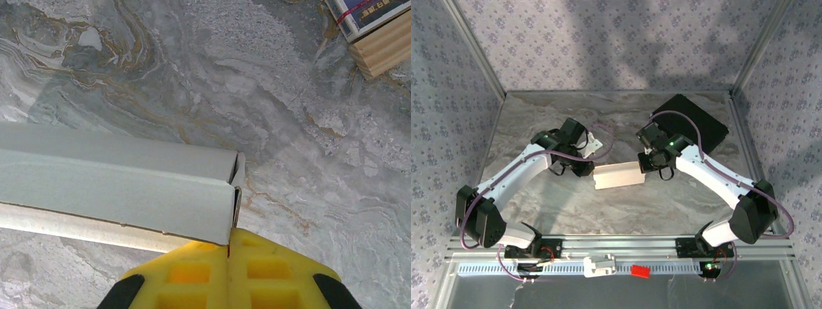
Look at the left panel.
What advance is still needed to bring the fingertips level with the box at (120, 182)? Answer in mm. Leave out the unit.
15

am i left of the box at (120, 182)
No

